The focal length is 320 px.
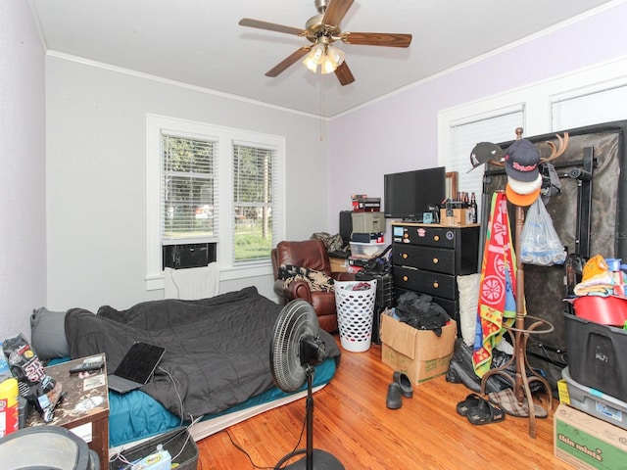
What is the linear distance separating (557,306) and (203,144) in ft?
12.2

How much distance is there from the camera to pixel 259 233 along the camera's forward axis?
4.26m

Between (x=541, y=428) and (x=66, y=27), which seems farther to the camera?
(x=66, y=27)

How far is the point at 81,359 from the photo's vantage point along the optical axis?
5.26ft

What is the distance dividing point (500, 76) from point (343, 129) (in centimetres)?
210

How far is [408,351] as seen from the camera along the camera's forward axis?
255 cm

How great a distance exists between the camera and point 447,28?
254 cm

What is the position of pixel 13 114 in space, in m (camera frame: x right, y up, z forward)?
(-1.59, 0.64, 1.72)

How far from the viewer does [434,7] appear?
228 centimetres

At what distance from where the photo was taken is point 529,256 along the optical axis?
2086mm

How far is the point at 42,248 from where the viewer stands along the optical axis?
268cm

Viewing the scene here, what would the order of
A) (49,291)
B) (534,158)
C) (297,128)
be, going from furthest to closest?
(297,128)
(49,291)
(534,158)

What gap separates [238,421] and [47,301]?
2.15 m

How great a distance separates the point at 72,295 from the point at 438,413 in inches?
128

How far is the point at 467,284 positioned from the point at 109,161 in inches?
137

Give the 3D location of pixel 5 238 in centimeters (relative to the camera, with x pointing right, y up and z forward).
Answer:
(-149, -2, 156)

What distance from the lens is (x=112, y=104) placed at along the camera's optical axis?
3.18 m

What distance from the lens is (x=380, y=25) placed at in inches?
98.8

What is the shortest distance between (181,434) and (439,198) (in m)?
2.78

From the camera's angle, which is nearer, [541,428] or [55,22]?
[541,428]

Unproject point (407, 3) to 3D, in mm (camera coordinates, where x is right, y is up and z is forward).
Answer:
(647, 1603, 2244)

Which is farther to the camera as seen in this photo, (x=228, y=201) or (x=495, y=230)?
(x=228, y=201)

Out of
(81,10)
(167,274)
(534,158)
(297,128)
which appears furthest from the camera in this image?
(297,128)
